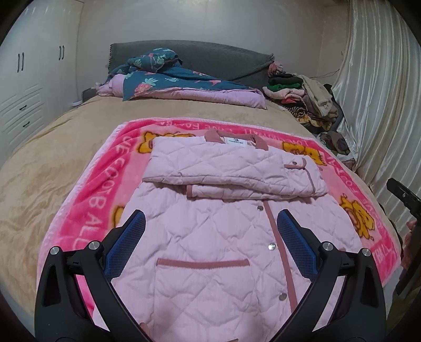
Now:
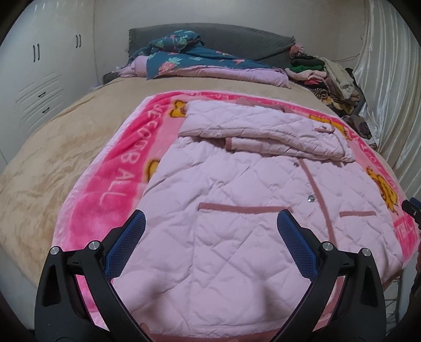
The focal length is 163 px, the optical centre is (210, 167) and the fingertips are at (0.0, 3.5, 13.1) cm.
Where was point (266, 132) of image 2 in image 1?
[228, 179]
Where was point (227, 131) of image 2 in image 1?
[188, 179]
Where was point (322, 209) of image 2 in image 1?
[282, 257]
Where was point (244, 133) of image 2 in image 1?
[205, 180]
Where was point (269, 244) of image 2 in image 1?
[221, 298]
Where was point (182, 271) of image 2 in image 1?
[145, 317]
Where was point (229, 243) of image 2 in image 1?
[184, 296]
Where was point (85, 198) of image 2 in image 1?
[60, 242]
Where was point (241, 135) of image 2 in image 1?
[202, 182]
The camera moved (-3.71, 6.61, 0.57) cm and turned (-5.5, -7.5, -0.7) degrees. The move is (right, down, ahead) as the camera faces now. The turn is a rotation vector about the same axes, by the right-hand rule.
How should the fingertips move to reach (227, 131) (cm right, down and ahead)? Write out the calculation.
Same point in image 1: (188, 179)
Lens distortion: small
Without the rotation = (188, 179) rotated by (5.5, 7.5, 0.7) degrees = (209, 163)
Parallax in y = 163 - 131 = 32 px
Pixels from centre = 163 - 167 = -4 px
Depth = (focal length * move down - pixels from centre * move ahead) / parallax = (163 * 6.61 - (-4) * 0.57) / 32 = (1077.43 - (-2.28)) / 32 = 1079.71 / 32 = 33.7 cm
Right of the camera: about 3.7 cm
Down from the camera: about -7.6 cm
Offset = (right, down, depth) - fingertips = (3.7, -7.6, 33.7) - (0.0, 3.5, 13.1) = (3.7, -11.1, 20.6) cm
Between the fingers? no
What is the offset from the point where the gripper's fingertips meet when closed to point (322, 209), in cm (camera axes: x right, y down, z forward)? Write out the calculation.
Same point in image 1: (282, 257)
Lens distortion: too large to triangulate
Estimated depth: about 22.3 cm
Right of the camera: about 19.4 cm
Down from the camera: about 7.2 cm
Offset = (right, down, depth) - fingertips = (19.4, 7.2, 22.3) - (0.0, 3.5, 13.1) = (19.4, 3.7, 9.2) cm
Between the fingers? no
